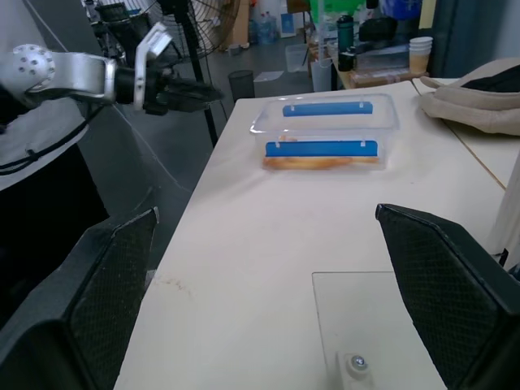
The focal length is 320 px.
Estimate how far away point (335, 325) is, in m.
0.247
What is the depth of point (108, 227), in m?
0.076
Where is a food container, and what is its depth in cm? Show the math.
Position in the image: (309, 132)
Endpoints: (251, 133), (395, 131)
Size in the image = √((395 − 251)² + (133 − 131)²) = 144 px
Actual size ≈ 17.9 cm
Distance from the camera = focal length × actual size ÷ size in the image = 320 × 17.9 ÷ 144 = 39.8 cm
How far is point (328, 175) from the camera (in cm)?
42.5
